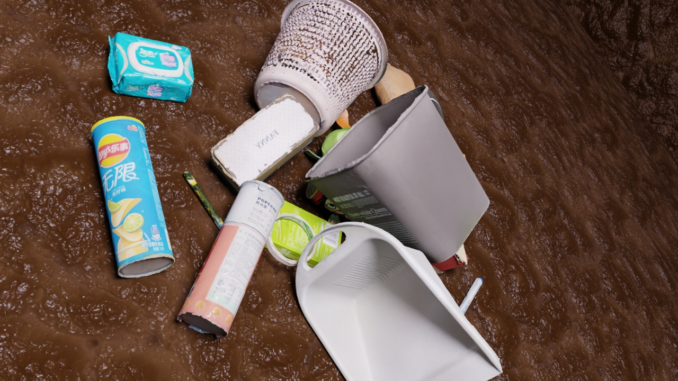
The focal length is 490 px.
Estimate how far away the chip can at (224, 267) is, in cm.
67.5
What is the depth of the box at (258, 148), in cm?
78.5
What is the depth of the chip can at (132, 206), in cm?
65.0
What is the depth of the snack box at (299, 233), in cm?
80.0
